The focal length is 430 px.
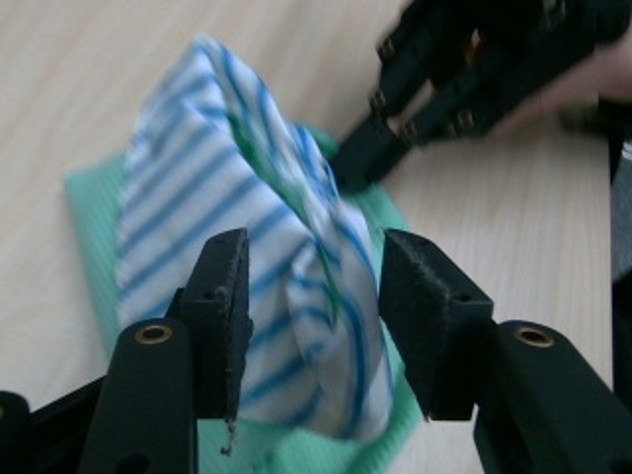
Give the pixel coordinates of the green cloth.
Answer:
[91,210]

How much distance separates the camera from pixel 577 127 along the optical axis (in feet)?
0.935

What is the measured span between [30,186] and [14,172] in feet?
0.039

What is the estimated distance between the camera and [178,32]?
25.6 centimetres

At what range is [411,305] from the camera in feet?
0.284

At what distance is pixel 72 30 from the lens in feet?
0.787

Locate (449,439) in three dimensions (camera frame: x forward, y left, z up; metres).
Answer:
(0.183, -0.055, -0.084)

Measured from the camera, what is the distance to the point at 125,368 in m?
0.059

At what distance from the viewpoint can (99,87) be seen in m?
0.226

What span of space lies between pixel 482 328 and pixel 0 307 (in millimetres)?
184

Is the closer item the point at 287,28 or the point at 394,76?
the point at 394,76

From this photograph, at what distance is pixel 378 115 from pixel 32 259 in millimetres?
166

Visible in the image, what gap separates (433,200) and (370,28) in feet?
0.440

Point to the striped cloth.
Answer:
[255, 245]

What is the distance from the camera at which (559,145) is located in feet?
0.901

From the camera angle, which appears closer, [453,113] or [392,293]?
[392,293]

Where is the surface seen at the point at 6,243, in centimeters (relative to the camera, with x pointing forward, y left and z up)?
(17.8, 13.7, -0.3)

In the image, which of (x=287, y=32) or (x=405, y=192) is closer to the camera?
(x=405, y=192)

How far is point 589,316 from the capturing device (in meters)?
0.224
